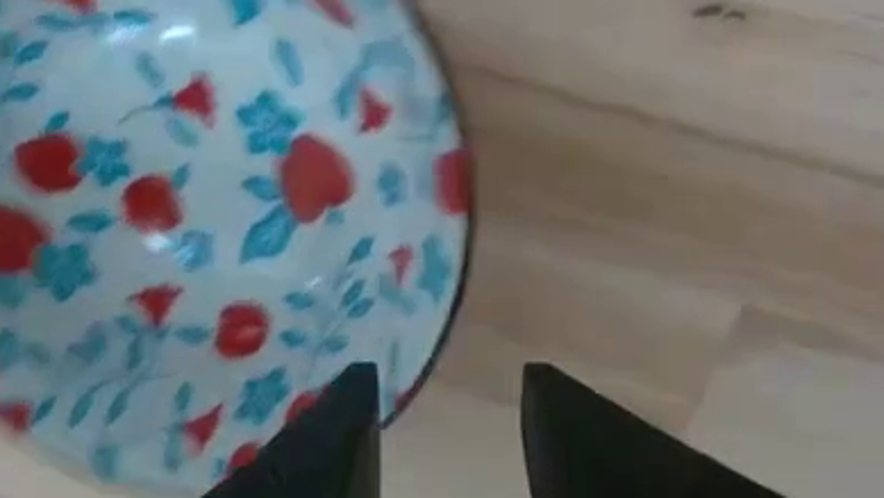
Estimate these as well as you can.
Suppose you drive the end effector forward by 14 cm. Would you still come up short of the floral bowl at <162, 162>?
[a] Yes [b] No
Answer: b
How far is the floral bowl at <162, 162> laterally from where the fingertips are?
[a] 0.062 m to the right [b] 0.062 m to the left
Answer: b
